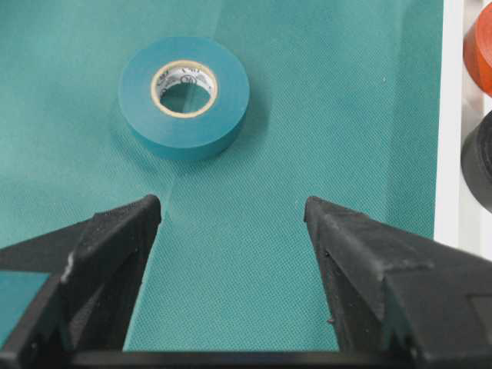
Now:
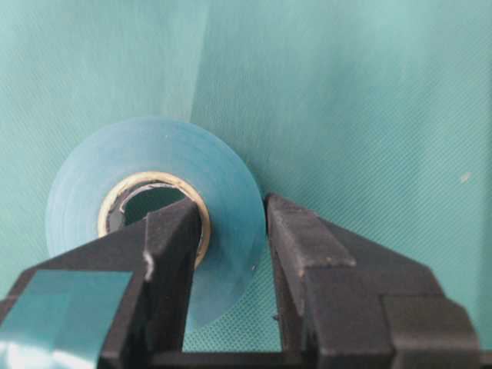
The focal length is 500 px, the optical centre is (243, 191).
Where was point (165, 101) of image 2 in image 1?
[195, 23]
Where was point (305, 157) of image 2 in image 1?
[282, 61]
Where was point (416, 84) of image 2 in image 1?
[355, 25]
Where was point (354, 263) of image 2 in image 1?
on the gripper
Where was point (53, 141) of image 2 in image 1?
[121, 39]
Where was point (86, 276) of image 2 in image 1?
on the gripper
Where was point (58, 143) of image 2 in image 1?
[124, 41]
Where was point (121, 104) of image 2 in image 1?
[166, 22]
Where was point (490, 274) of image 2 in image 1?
[397, 136]
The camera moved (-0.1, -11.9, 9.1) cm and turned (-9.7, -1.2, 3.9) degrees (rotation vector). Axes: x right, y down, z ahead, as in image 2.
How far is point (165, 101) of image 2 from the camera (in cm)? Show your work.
Match in image 1: (195, 23)
Lens distortion: small
Corrected for the turn = (195, 23) rotated by (9.7, 1.2, -3.9) degrees = (187, -74)
Disparity in y = -74 - 101 = -175 px
Pixels from centre = -74 - 191 = -265 px
Depth = (focal length × move down - pixels from centre × move ahead) / disparity = (500 × (-11.9) - (-265) × 9.1) / (-175) = (-5950 - (-2411.5)) / (-175) = -3538.5 / (-175) = 20.2 cm
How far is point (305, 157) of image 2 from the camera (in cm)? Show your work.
Match in image 1: (282, 61)
Lens distortion: small
Corrected for the turn = (282, 61) rotated by (9.7, 1.2, -3.9) degrees = (283, -38)
Disparity in y = -38 - 157 = -195 px
Pixels from centre = -38 - 191 = -229 px
Depth = (focal length × move down - pixels from centre × move ahead) / disparity = (500 × (-11.9) - (-229) × 9.1) / (-195) = (-5950 - (-2083.9)) / (-195) = -3866.1 / (-195) = 19.8 cm
